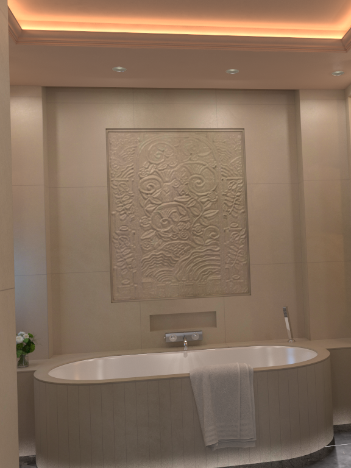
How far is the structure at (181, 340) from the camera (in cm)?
402.4
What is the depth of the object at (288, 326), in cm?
412.9
